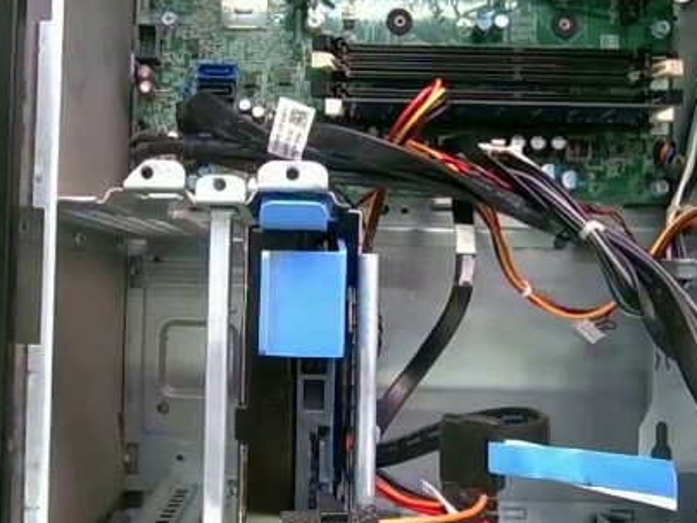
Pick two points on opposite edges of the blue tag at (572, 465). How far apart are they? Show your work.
Actual size ≈ 3.4 cm
Edge pixels: (489, 449), (679, 487)
Apparent size = √((679 − 489)² + (487 − 449)²) = 194 px
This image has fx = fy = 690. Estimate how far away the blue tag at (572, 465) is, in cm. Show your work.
Distance = focal length × actual size ÷ apparent size = 690 × 3.4 ÷ 194 = 12.1 cm
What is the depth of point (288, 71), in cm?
31.1
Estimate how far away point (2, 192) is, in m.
0.154
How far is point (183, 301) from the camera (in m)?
0.322
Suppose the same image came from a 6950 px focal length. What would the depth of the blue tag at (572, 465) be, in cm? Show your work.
Distance = focal length × actual size ÷ apparent size = 6950 × 3.4 ÷ 194 = 121.8 cm
